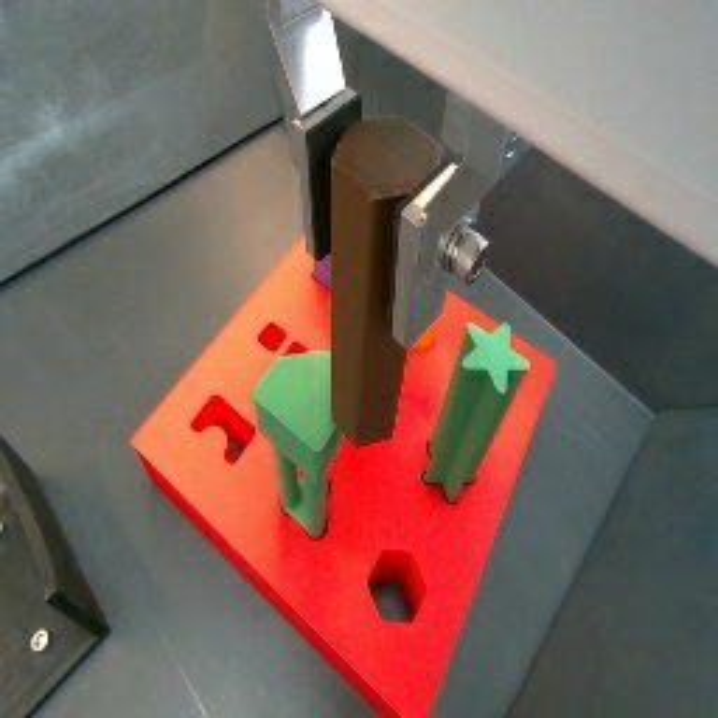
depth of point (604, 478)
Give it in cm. 36.2 cm
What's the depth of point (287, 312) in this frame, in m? 0.359 m
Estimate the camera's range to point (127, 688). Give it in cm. 27.7 cm
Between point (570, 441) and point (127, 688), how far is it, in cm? 36.3 cm
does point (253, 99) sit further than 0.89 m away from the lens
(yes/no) no
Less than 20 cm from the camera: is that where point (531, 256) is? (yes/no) no
